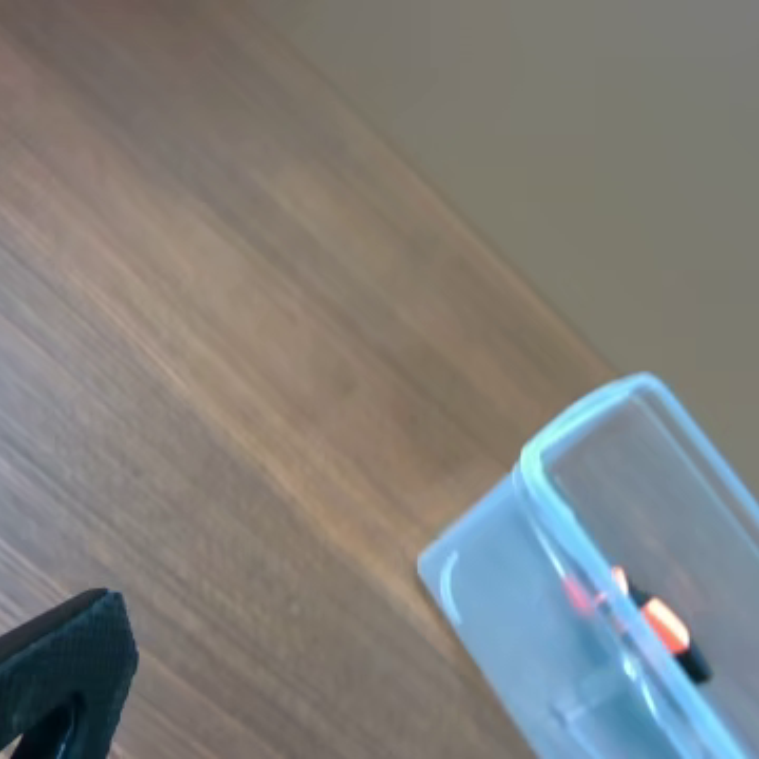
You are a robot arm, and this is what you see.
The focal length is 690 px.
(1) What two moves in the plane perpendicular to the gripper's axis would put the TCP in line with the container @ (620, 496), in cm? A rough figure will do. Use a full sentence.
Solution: To line the gripper up with the container @ (620, 496) in its own frame, it should move 11 centimetres to the right and 20 centimetres down.
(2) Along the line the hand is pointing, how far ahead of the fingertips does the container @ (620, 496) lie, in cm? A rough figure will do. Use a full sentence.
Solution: The fingertips would come level with the container @ (620, 496) after a forward move of 31 centimetres.
